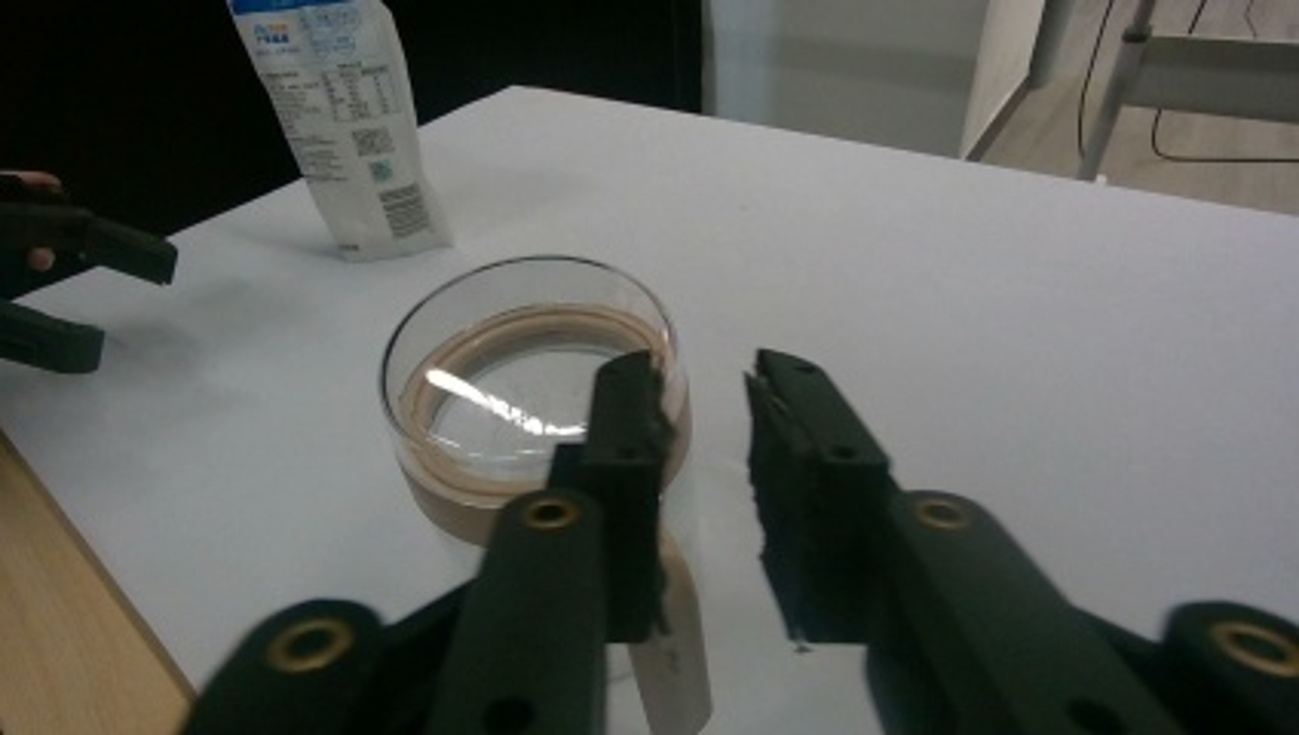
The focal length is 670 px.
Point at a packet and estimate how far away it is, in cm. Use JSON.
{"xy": [323, 44], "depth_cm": 35.2}
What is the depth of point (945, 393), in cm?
29.2
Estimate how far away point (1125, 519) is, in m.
0.235
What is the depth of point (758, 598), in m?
0.228
